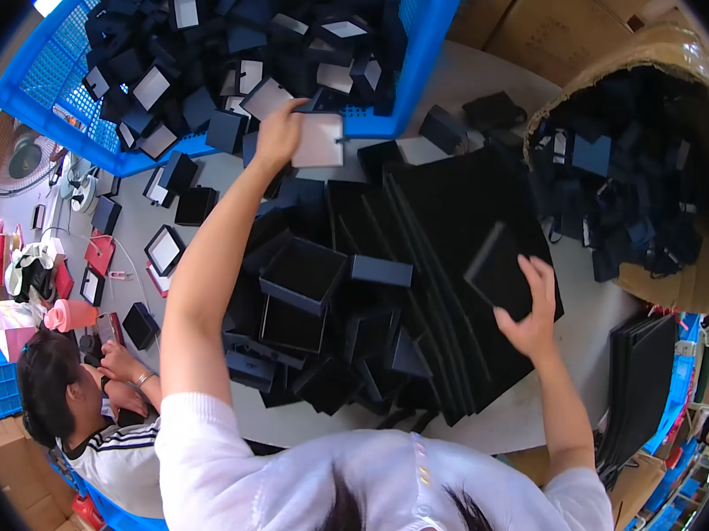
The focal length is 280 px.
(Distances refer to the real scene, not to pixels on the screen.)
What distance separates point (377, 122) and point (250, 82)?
0.305m

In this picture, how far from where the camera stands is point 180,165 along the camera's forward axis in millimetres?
516

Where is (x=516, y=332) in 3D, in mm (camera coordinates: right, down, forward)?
(217, 89, 315)

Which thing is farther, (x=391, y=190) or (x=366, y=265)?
(x=391, y=190)

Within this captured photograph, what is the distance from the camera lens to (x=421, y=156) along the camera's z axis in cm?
55.8

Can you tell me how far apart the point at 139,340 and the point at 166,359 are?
44.3 centimetres

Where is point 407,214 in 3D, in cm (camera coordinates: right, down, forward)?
(8.9, -8.6, 45.0)

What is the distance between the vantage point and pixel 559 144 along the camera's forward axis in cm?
45.5

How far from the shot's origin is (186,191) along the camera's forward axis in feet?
1.754

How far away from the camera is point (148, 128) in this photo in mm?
439

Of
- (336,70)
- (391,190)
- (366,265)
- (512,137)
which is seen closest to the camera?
(366,265)

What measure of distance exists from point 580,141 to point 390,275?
0.531 m

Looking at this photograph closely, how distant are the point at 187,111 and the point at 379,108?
45.5 cm

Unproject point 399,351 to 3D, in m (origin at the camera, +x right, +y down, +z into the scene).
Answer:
(0.078, 0.151, 0.462)

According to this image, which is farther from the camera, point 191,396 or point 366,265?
point 366,265

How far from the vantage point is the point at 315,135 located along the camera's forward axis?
0.383 m

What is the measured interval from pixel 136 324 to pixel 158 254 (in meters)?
0.183

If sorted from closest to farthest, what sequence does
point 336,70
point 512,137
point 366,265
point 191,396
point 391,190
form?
point 191,396 < point 366,265 < point 391,190 < point 336,70 < point 512,137

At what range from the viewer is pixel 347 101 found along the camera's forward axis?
0.557 meters

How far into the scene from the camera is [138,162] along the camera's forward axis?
0.520 metres

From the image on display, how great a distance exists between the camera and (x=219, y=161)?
579 millimetres

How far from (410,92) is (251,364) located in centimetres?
54.4

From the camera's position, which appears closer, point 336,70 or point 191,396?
point 191,396
